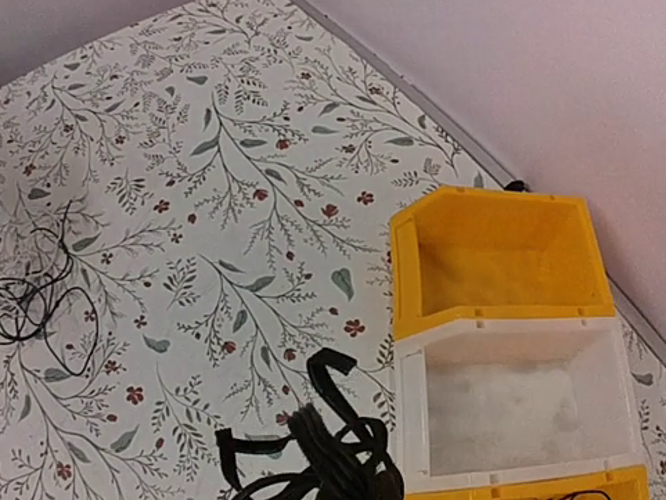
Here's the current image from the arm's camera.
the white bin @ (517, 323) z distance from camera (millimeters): 327
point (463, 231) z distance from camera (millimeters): 425
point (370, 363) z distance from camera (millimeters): 390
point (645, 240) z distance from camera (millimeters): 390
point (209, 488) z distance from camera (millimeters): 331
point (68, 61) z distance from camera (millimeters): 614
